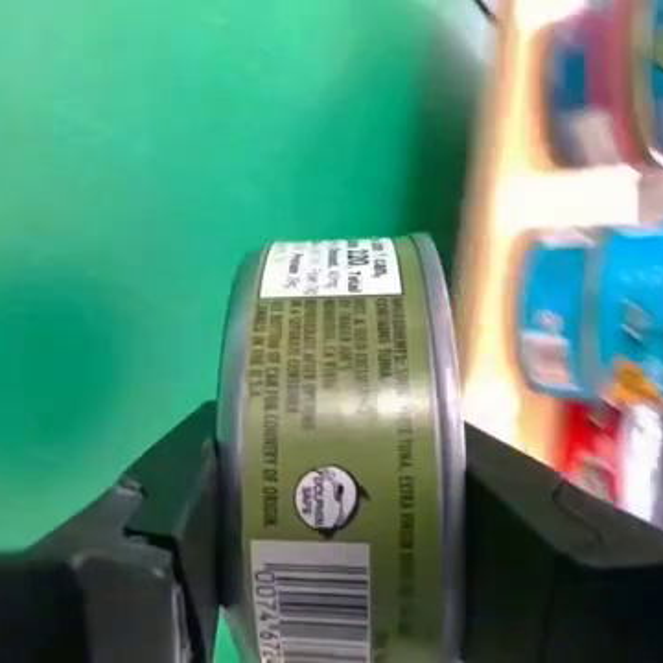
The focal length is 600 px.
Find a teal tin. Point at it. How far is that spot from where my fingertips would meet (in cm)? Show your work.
Where the fingertips would meet: at (318, 433), depth ~ 10.9 cm
Teal tin: at (654, 337), depth ~ 23.1 cm
Forward = object depth - fingertip depth = 23.1 - 10.9 = 12.2 cm
Right of the fingertips ~ 14.2 cm
Down from the fingertips ~ -1.6 cm
Total distance = sqrt(forward**2 + right**2 + down**2) = sqrt(12.2**2 + 14.2**2 + (-1.6)**2) = 18.8 cm
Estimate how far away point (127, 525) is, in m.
0.064
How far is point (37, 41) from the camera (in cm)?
16.1
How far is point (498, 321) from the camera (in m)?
0.264
